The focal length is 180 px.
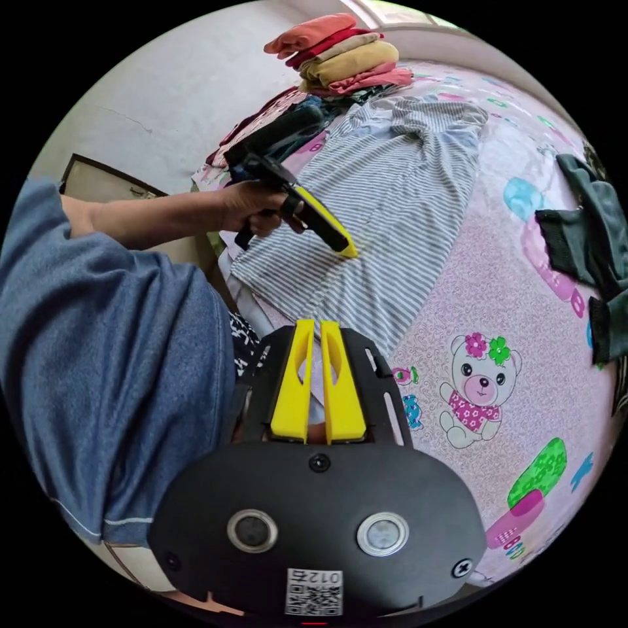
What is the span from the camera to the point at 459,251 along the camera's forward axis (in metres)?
0.21

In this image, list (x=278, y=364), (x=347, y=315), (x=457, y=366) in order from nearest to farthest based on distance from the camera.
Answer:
(x=278, y=364) < (x=457, y=366) < (x=347, y=315)

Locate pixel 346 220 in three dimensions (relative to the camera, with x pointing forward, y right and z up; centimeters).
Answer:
(31.0, 5.7, 18.4)

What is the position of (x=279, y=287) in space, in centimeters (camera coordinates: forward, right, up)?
(35.0, -6.9, 6.2)

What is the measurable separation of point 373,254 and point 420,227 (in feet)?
0.29

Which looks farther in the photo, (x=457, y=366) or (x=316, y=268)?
(x=316, y=268)

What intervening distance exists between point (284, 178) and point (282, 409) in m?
0.24

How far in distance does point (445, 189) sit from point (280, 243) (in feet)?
1.11

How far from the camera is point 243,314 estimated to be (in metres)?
0.40

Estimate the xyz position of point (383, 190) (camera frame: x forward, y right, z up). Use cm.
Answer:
(28.3, 12.8, 24.2)

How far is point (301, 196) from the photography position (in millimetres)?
200

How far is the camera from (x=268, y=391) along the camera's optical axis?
7.1cm

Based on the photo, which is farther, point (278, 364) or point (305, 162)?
point (305, 162)

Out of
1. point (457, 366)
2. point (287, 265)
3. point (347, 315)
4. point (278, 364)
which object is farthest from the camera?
point (287, 265)

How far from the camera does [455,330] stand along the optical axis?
0.20 m

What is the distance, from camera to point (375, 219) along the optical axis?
0.917 feet

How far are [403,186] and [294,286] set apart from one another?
281mm

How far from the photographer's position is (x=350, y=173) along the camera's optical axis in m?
0.33

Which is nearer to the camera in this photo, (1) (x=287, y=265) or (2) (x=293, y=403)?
(2) (x=293, y=403)

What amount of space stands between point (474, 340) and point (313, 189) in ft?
1.43

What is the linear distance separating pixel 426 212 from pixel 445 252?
75 mm

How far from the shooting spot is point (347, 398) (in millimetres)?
70

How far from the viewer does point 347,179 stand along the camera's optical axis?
1.087 ft
